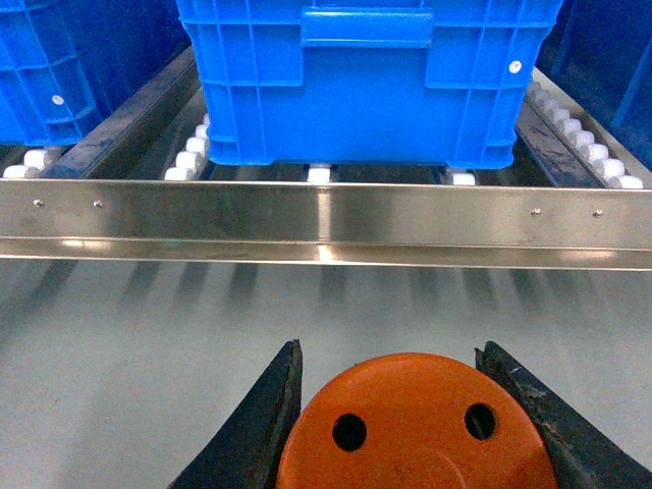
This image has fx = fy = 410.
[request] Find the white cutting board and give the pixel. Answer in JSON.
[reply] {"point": null}
[request] Find the orange cap and give the pixel. Answer in JSON.
[reply] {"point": [413, 433]}
[request] What's the camera depth reading for the spot at pixel 30,197 (millimetres)? Roughly is fine. Answer in JSON.
[reply] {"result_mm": 373}
[request] Distance of the spot at pixel 481,361 from the lens (millimetres)? Roughly is fine. Answer in JSON.
[reply] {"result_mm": 94}
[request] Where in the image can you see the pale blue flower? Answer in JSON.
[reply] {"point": null}
